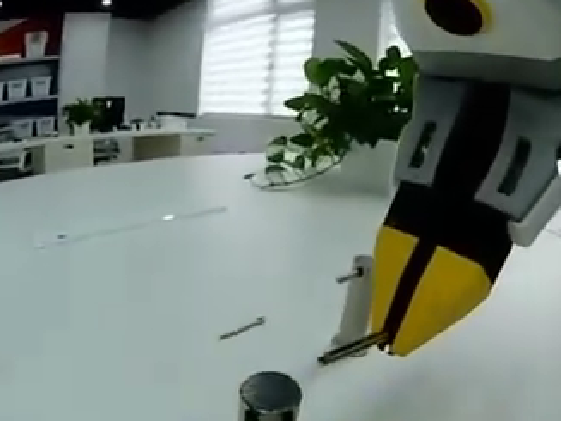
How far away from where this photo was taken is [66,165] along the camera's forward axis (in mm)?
2497

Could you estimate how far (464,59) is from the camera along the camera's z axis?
13.0 cm

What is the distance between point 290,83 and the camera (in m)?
3.255

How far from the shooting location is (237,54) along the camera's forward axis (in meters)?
3.721

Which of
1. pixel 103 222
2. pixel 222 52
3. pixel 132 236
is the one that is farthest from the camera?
pixel 222 52

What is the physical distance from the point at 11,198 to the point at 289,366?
0.670 metres

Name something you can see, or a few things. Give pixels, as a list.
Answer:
- cotter pin [347,349]

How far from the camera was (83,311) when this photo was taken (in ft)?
0.781

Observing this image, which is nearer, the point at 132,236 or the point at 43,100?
the point at 132,236

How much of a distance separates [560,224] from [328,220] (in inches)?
38.47

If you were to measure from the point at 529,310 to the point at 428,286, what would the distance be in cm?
30.0

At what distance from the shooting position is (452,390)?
191mm

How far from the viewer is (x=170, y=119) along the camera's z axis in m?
3.672

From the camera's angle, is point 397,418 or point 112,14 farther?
point 112,14

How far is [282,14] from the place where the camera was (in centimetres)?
323.9

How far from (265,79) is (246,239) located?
3.341 metres

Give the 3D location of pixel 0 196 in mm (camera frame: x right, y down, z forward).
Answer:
(-580, -61, 598)

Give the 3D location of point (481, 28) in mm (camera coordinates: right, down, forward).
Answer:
(73, -71, 107)
